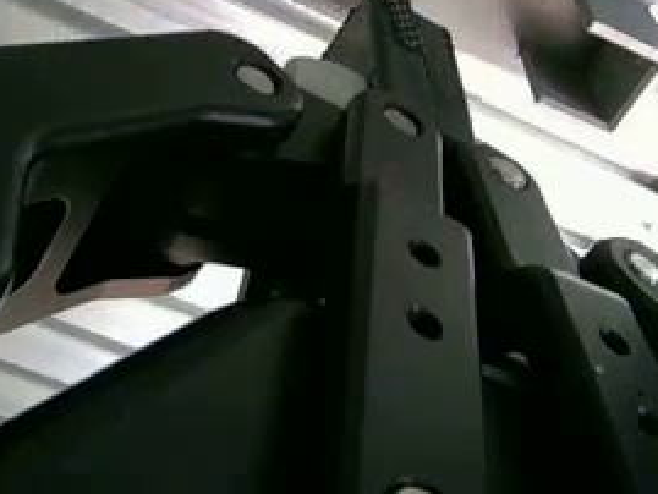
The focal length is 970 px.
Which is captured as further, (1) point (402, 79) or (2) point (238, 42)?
(1) point (402, 79)

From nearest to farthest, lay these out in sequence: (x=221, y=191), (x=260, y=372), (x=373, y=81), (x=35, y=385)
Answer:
1. (x=260, y=372)
2. (x=221, y=191)
3. (x=373, y=81)
4. (x=35, y=385)

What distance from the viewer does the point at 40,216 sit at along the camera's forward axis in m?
0.10

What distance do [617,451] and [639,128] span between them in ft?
1.08

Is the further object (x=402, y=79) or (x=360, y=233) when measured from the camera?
(x=402, y=79)

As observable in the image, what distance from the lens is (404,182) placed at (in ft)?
0.36

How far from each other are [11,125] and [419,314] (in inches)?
1.63

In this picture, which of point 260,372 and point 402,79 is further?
point 402,79

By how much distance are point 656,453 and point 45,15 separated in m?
0.33

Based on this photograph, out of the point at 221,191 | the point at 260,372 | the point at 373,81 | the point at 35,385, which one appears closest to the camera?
the point at 260,372

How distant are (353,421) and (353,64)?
0.09m

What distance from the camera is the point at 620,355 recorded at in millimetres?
96

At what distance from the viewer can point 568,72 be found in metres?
0.36

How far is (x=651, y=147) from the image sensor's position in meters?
0.40

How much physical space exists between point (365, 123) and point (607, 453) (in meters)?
0.05

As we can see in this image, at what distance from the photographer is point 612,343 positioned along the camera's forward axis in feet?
0.33

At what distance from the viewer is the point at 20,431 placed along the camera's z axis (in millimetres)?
69

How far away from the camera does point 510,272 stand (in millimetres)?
110

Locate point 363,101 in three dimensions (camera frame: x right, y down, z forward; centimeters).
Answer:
(0.4, -1.9, 12.4)

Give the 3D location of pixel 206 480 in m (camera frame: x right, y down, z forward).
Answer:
(-0.009, 0.017, 0.072)

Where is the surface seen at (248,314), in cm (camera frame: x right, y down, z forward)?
(-0.7, 0.6, 8.9)

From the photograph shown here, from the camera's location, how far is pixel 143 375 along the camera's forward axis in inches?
3.08
